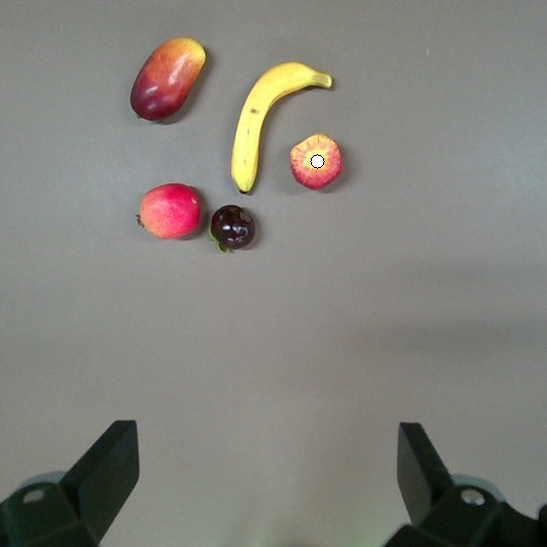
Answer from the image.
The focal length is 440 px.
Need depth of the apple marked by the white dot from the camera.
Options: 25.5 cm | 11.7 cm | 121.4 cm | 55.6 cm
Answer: 55.6 cm
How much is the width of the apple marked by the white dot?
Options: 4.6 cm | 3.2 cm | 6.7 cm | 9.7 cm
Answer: 6.7 cm
